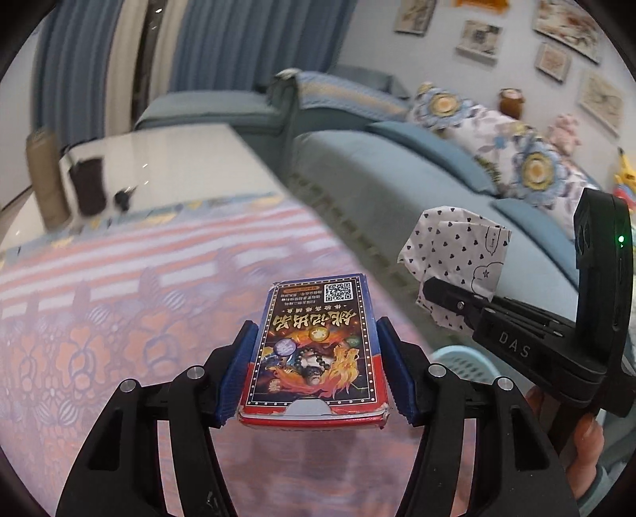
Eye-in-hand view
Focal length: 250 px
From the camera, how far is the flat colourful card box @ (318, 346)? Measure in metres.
~0.098 metres.
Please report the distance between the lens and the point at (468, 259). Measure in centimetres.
~15.2 centimetres.
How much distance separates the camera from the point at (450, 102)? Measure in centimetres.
~89.6 centimetres.
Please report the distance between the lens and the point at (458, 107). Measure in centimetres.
~86.8 centimetres.
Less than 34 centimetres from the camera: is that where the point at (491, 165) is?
No.
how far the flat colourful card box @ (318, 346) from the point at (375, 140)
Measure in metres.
~1.033 metres.
